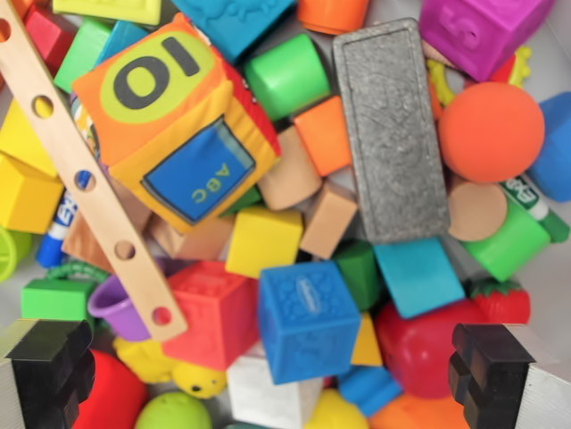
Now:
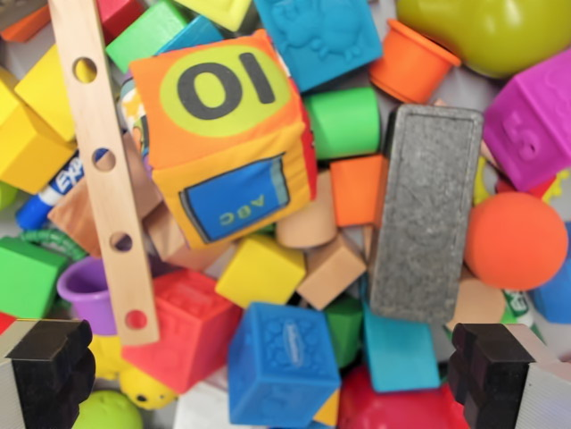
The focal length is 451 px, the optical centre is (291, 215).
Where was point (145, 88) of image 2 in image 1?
[88, 101]
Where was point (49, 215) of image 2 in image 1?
[62, 248]
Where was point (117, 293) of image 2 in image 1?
[137, 297]
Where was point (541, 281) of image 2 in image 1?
[529, 162]
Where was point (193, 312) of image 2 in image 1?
[209, 294]
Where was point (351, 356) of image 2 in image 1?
[375, 295]
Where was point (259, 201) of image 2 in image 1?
[223, 170]
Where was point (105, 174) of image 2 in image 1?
[90, 193]
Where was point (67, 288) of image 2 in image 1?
[96, 307]
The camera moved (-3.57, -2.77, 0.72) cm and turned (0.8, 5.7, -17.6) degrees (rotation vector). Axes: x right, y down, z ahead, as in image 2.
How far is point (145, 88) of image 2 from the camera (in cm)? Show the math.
In image 1: (88, 101)
Lens distortion: small
Corrected for the turn = (88, 101) rotated by (-0.8, -5.7, 17.6) degrees = (79, 37)
Parallax in x = 79 - 145 = -66 px
Pixels from centre = 79 - 291 = -212 px
Depth = (focal length * move right - pixels from centre * move ahead) / parallax = (451 * (-3.57) - (-212) * 0.72) / (-66) = (-1610.07 - (-152.64)) / (-66) = -1457.43 / (-66) = 22.1 cm
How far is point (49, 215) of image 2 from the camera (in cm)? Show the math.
In image 1: (62, 248)
Lens distortion: small
Corrected for the turn = (62, 248) rotated by (-0.8, -5.7, 17.6) degrees = (3, 174)
Parallax in x = 3 - 49 = -46 px
Pixels from centre = 3 - 291 = -288 px
Depth = (focal length * move right - pixels from centre * move ahead) / parallax = (451 * (-3.57) - (-288) * 0.72) / (-46) = (-1610.07 - (-207.36)) / (-46) = -1402.71 / (-46) = 30.5 cm
